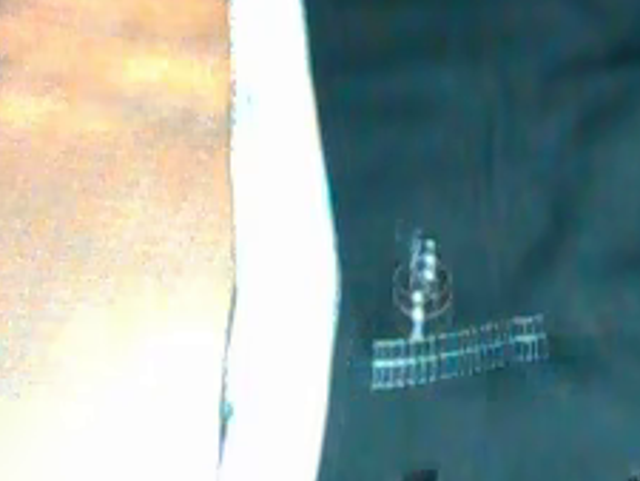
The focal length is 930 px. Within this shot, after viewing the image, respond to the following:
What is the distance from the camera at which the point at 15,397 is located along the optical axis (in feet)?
0.793

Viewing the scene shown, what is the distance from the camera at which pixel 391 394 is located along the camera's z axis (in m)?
0.239

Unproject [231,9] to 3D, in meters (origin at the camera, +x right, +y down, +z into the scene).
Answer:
(-0.021, -0.057, 0.237)

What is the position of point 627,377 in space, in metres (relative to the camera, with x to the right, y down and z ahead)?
(0.081, 0.037, 0.237)

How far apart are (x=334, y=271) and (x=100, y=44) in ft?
0.258

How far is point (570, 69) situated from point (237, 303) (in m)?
0.103

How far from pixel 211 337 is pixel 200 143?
0.156 ft

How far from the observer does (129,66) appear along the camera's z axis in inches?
9.38

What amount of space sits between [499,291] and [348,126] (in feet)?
0.187

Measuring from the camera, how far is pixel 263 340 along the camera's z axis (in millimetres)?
239

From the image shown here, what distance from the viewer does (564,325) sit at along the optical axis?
23.7 cm

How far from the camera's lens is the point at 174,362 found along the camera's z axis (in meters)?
0.240

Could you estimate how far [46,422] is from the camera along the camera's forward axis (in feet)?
0.793

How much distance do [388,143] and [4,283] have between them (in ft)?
0.315

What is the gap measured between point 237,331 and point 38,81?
0.250 feet

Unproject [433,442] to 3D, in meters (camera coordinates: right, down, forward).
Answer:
(0.030, 0.052, 0.240)

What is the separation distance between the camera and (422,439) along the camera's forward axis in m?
0.239

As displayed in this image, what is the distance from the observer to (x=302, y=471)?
0.240m
